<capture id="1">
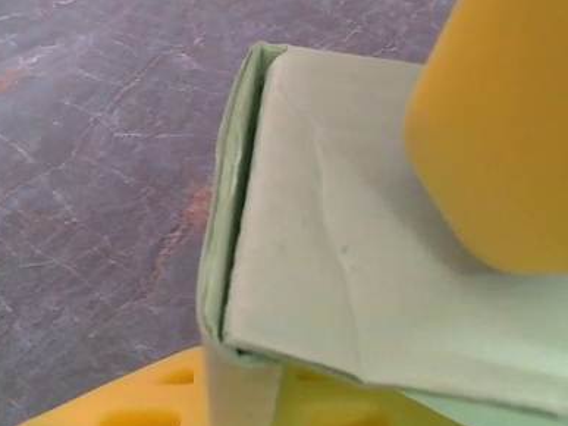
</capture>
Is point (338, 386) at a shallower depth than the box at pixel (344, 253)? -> no
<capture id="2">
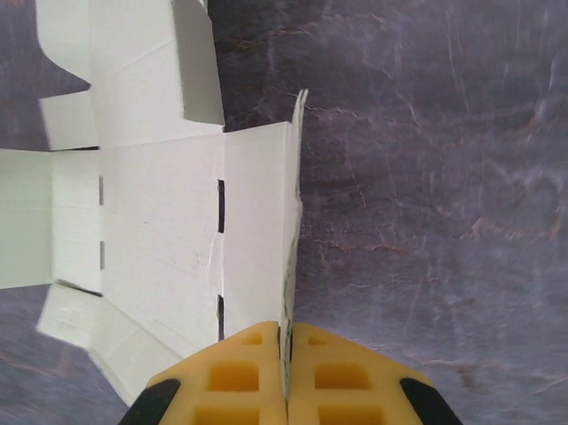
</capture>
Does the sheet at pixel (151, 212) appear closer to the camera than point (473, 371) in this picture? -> no
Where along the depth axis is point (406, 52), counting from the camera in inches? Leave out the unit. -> 6.8
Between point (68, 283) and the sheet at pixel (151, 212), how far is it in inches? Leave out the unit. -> 4.1
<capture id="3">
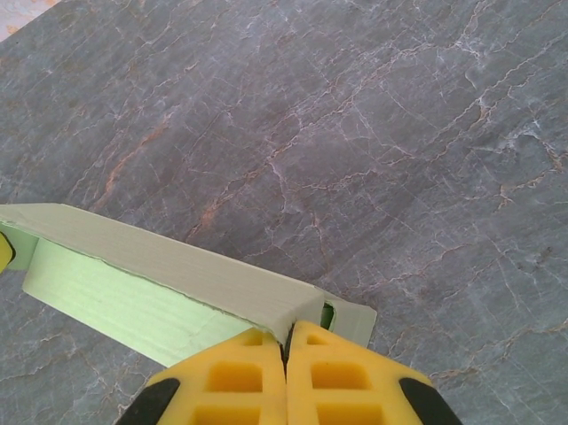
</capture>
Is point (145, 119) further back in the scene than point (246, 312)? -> yes
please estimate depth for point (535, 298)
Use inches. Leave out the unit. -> 6.9
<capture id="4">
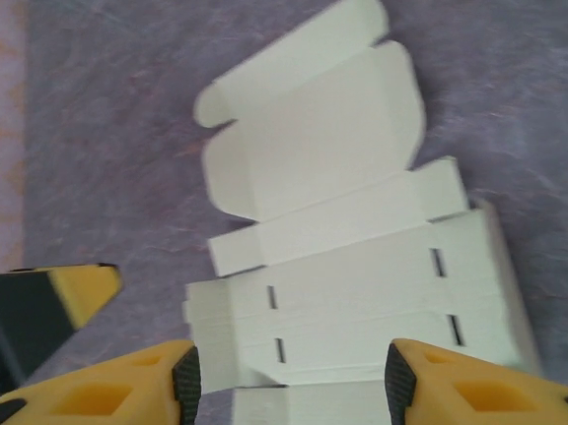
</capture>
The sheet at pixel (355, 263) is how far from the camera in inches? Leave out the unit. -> 11.7
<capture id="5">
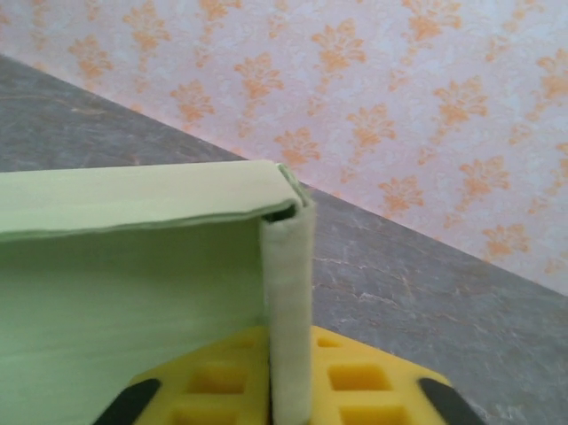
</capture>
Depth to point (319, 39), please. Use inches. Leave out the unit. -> 14.4
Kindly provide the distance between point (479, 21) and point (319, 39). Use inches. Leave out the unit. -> 6.1
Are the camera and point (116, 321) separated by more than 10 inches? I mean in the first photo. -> no
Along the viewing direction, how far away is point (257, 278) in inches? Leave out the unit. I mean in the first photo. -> 2.1
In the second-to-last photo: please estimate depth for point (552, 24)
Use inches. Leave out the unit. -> 9.0
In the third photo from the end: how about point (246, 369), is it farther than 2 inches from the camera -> yes
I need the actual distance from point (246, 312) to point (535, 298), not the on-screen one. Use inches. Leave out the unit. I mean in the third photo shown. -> 6.3
